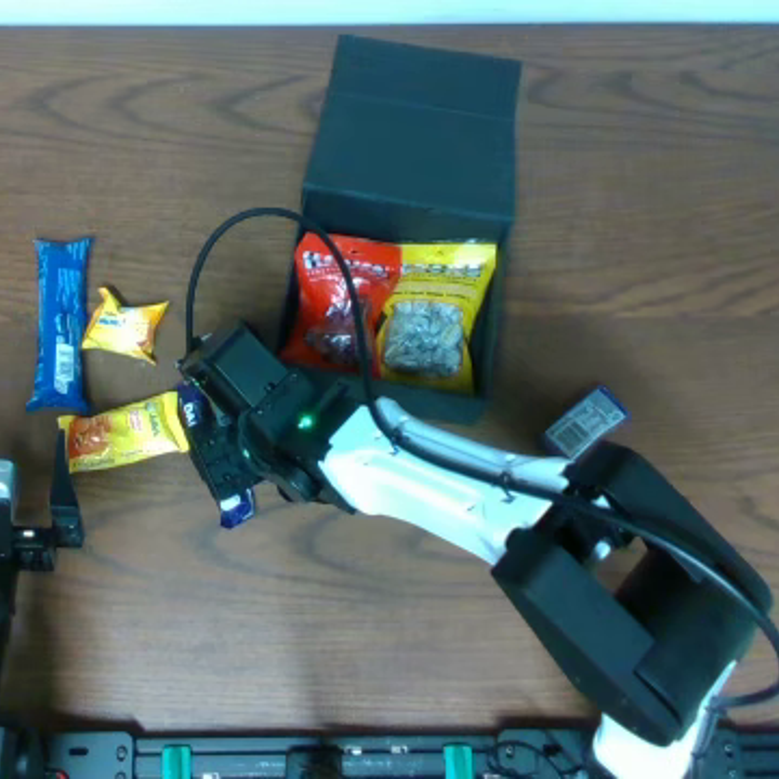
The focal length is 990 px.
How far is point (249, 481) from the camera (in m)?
0.812
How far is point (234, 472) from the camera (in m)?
0.808
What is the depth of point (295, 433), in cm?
65.6
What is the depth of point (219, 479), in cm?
80.2
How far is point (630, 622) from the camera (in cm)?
46.2
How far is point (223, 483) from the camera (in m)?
0.803
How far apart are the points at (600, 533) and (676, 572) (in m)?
0.040
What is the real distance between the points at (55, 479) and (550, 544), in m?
0.388
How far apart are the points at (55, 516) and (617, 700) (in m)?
0.403
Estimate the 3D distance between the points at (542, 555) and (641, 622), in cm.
6.5
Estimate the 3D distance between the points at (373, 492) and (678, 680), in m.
0.204
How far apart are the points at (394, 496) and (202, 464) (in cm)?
25.1
